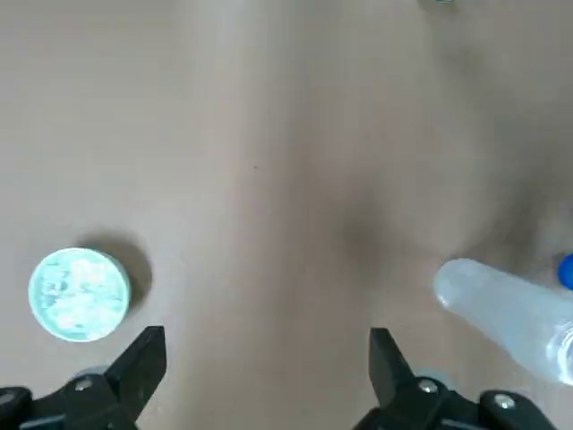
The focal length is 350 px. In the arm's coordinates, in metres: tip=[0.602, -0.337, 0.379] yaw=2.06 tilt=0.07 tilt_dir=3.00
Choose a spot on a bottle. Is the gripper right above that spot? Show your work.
Bottle: pixel (525, 317)
Going straight down, the gripper lands at: (276, 236)
Offset right in the picture ≈ 0.258 m
Offset up in the picture ≈ -0.064 m
Picture right, in the arm's axes = (cos(yaw), sin(yaw)) = (cos(2.06), sin(2.06)) = (-0.470, 0.883)
Picture up, in the arm's axes = (-sin(yaw), cos(yaw)) = (-0.883, -0.470)
Move = offset right · picture right + offset up · picture up = 0.258 · (-0.470, 0.883) + (-0.064) · (-0.883, -0.470) = (-0.065, 0.258) m
Goal = tip + move = (0.602, -0.337) + (-0.065, 0.258) = (0.537, -0.079) m
Distance to move = √((-0.065)² + 0.258²) = 0.266 m
Lined up (within 0.02 m)? 0.266 ≥ 0.02, so no
